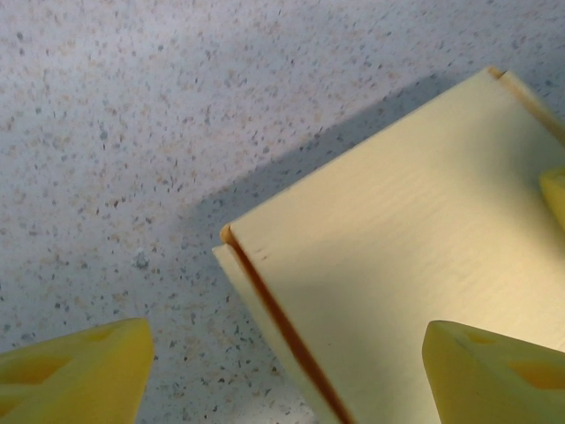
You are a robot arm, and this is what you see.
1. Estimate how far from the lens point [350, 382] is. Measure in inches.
4.4 inches.
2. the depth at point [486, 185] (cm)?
13.7 centimetres.
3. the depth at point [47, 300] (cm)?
15.4 centimetres.
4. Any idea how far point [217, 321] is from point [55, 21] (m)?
0.198 metres.
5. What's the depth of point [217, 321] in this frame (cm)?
15.5 centimetres.
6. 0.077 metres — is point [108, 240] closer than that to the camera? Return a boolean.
False
